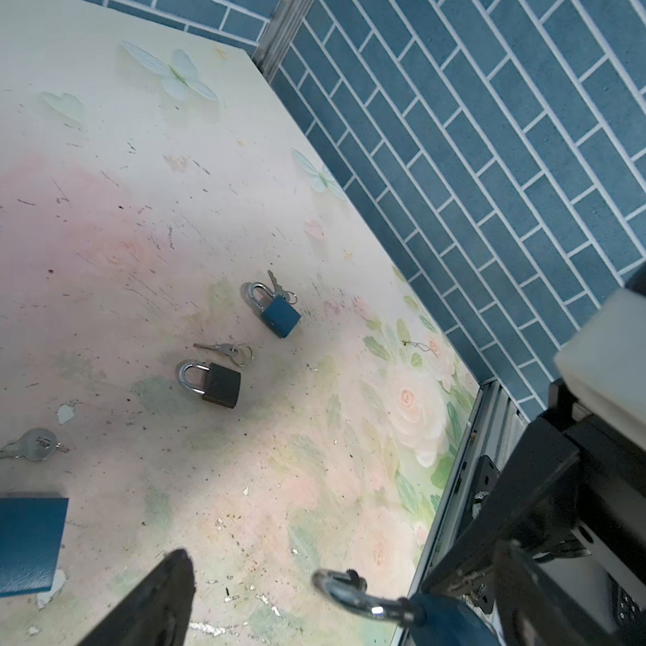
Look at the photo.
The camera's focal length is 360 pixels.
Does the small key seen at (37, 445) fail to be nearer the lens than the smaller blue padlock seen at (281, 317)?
No.

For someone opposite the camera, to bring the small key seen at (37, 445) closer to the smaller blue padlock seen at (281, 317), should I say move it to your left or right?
Left.

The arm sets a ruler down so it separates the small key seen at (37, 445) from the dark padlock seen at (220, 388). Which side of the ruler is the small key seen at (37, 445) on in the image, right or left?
Left.

